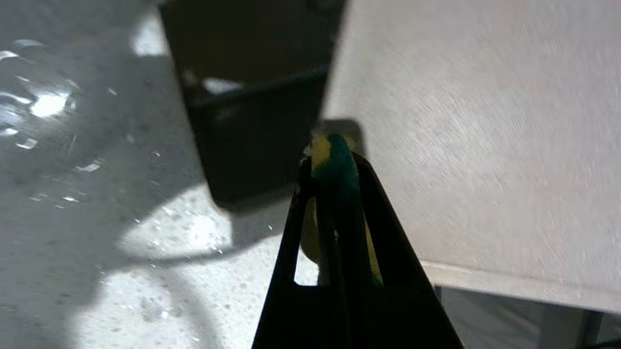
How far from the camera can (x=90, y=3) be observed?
0.162 meters

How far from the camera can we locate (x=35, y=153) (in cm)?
16.9

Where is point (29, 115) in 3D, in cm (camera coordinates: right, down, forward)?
(-12.2, -2.6, 16.4)

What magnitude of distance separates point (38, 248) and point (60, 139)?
0.055 meters

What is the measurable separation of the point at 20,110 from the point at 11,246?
0.210 ft

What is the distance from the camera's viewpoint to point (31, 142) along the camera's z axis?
6.59 inches

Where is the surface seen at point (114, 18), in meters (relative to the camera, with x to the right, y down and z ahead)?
(-0.085, -0.068, 0.168)

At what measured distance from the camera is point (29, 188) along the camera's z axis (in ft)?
0.564

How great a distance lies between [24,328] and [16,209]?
0.210 feet

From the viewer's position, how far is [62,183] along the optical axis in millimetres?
177

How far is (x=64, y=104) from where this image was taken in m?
0.169

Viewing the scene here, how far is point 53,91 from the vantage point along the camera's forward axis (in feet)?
0.543

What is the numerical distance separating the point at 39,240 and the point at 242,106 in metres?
0.116

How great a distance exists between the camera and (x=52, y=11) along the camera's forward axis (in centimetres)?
15.7

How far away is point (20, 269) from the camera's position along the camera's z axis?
17.9 centimetres

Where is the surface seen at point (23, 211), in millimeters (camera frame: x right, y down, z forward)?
(-132, 17, 173)
